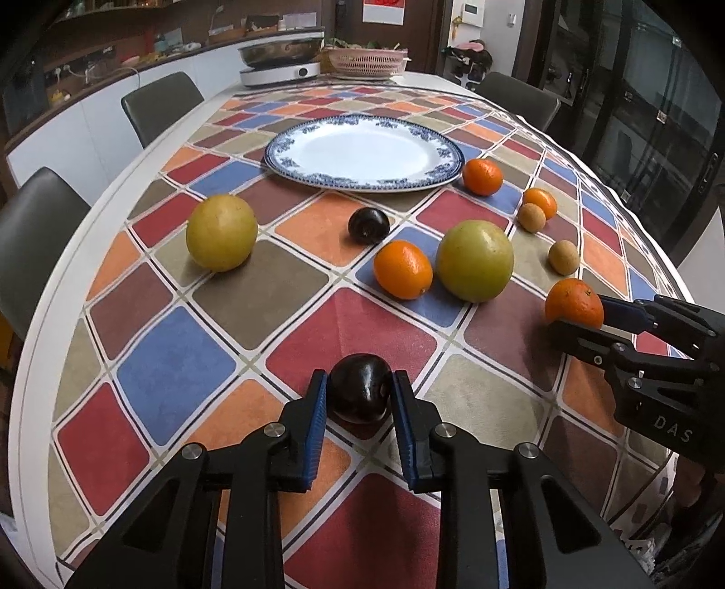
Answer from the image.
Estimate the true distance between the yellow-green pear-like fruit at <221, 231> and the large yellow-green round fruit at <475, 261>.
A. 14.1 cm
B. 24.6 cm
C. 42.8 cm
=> A
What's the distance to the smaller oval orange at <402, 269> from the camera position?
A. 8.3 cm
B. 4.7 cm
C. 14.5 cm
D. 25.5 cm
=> C
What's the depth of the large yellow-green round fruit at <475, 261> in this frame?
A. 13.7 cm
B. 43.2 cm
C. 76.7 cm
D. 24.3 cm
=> A
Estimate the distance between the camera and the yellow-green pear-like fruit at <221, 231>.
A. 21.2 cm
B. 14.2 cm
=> B
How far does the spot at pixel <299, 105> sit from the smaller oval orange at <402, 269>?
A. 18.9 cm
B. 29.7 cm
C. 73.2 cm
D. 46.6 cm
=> D
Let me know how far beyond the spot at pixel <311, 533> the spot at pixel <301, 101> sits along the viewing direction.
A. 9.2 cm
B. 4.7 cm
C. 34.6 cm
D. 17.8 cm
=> C
